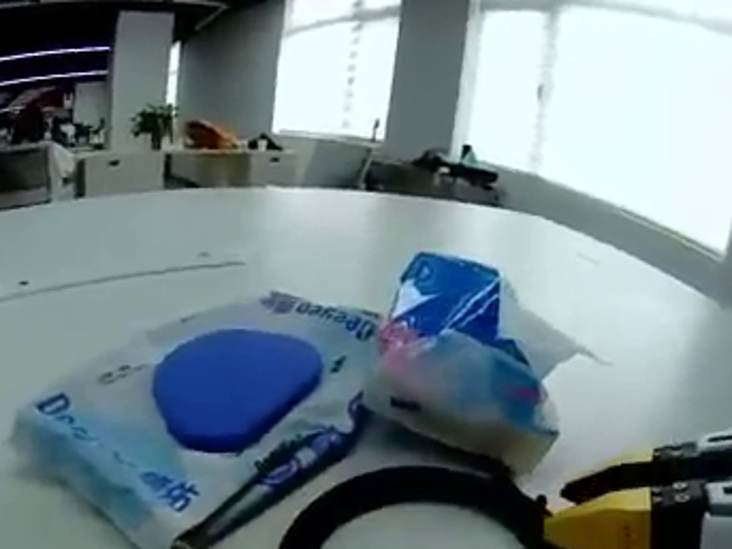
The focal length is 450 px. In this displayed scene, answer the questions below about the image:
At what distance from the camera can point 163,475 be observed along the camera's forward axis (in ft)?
0.50

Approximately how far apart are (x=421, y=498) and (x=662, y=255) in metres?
2.10

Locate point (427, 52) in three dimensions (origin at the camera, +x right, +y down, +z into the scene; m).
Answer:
(0.498, -1.695, 3.085)

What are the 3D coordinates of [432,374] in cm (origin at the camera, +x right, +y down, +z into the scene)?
(3.1, 4.5, 20.0)

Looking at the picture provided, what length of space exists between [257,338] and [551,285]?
54.1cm

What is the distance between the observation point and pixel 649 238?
6.012 feet

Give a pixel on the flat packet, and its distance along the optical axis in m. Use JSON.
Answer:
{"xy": [197, 413], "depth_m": 0.191}

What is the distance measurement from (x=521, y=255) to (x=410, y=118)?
8.762ft

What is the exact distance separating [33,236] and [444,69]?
3002 mm

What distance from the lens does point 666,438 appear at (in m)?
0.28

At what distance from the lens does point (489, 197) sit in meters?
2.57

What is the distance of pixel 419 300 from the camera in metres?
0.24

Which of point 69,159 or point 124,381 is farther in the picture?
point 69,159

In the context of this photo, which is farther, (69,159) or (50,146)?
(69,159)

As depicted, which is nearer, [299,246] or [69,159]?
[299,246]

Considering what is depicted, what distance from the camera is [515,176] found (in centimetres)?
252.6

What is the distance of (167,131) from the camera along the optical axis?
3.32 metres

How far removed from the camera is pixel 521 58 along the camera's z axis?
253.9cm
